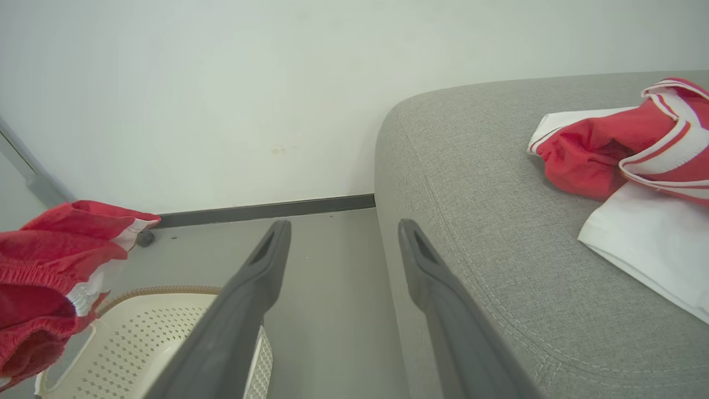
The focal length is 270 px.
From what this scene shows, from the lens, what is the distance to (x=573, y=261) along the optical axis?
0.612 feet

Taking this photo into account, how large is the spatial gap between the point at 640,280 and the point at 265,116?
0.636 m

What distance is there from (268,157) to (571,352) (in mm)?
652

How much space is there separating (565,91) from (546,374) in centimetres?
39.3

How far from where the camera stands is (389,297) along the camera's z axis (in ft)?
1.853

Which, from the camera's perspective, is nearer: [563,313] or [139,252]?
[563,313]

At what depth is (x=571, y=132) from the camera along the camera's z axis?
0.214 metres

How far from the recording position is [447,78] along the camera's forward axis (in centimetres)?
54.7

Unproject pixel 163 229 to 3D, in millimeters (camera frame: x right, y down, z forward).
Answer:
(-569, 25, 793)

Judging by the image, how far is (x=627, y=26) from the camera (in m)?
0.475

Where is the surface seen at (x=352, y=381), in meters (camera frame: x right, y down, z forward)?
(-0.004, 0.274, 0.456)

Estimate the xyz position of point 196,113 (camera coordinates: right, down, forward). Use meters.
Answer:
(-0.347, -0.235, 0.585)

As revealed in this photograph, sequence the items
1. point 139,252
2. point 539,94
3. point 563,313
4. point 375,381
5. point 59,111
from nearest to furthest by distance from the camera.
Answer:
1. point 563,313
2. point 539,94
3. point 375,381
4. point 59,111
5. point 139,252

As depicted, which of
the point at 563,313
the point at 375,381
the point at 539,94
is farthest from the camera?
the point at 375,381

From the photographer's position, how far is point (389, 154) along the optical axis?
43.4cm

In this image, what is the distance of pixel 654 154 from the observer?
16.8 centimetres

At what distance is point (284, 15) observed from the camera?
474mm

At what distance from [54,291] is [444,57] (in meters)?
0.649

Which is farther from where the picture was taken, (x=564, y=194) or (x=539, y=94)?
(x=539, y=94)

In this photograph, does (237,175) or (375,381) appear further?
(237,175)

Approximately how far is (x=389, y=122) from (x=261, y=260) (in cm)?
45.5

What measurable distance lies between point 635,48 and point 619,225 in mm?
606

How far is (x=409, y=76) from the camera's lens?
545mm
